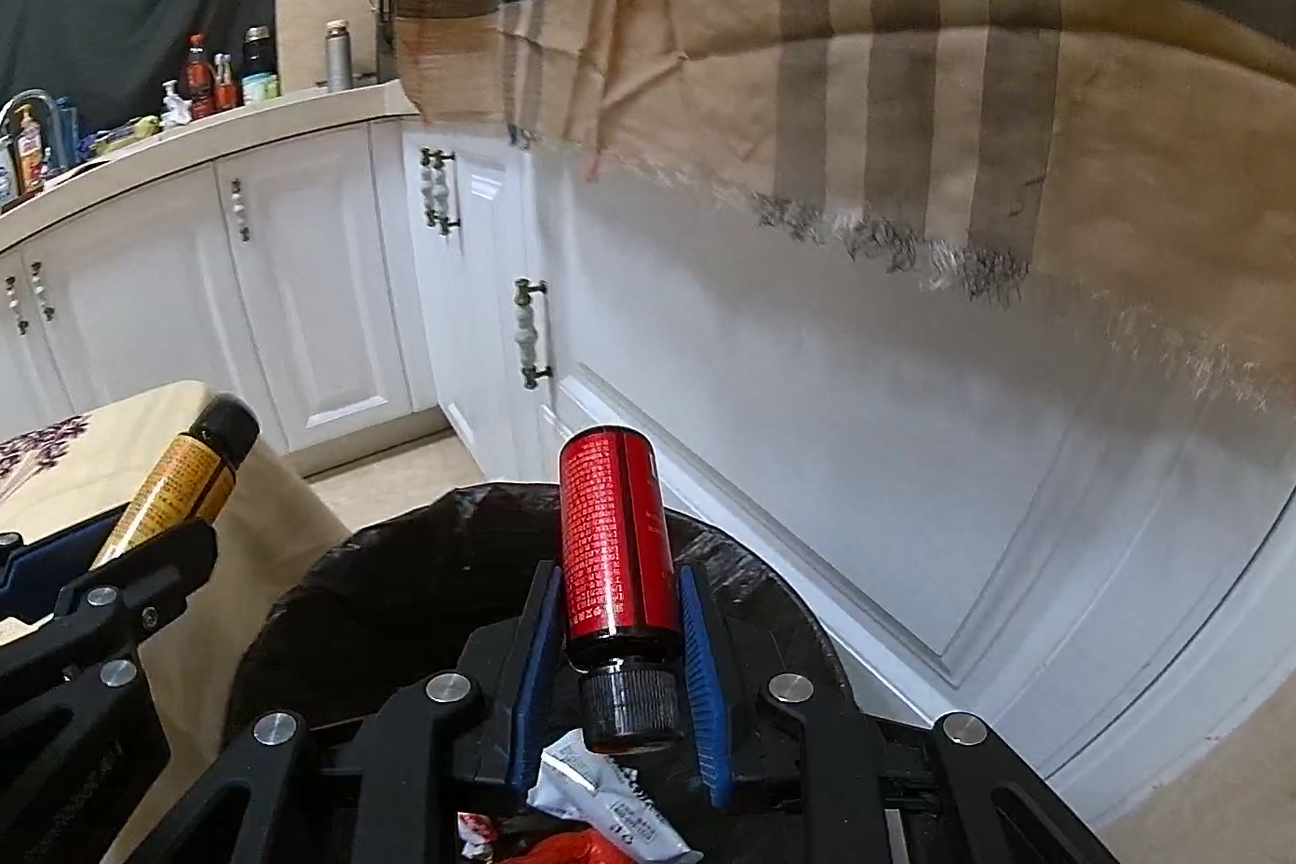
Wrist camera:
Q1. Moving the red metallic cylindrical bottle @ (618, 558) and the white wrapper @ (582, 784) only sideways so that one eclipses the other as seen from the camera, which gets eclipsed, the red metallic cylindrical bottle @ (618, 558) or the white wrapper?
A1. the white wrapper

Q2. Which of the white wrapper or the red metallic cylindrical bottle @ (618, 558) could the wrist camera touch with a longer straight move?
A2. the white wrapper

